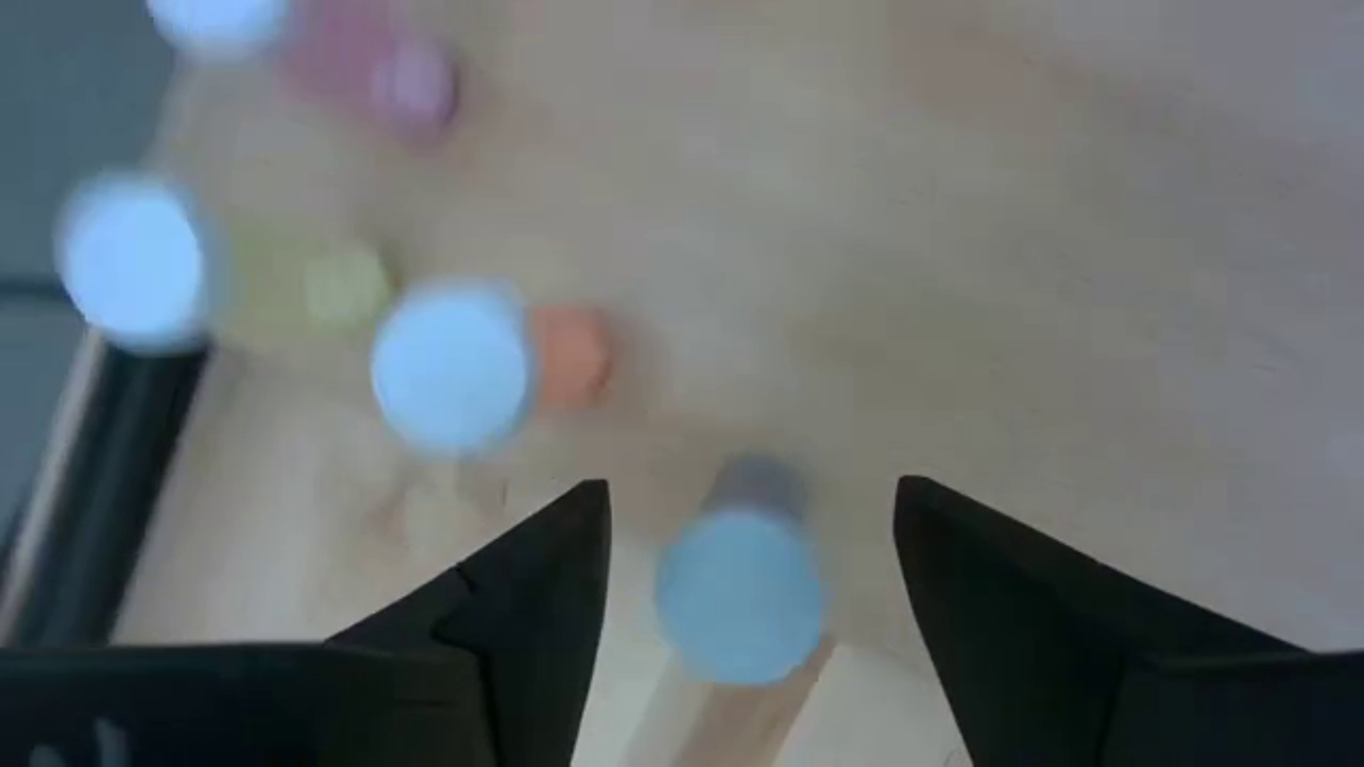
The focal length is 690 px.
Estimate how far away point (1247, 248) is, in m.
0.148
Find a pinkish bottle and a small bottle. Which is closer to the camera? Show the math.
Pinkish bottle: pixel (356, 56), depth ≈ 13.2 cm
Small bottle: pixel (736, 589), depth ≈ 10.5 cm
Comparison: 10.5 < 13.2
Answer: small bottle
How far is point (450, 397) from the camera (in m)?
0.109
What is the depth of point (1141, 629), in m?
0.060
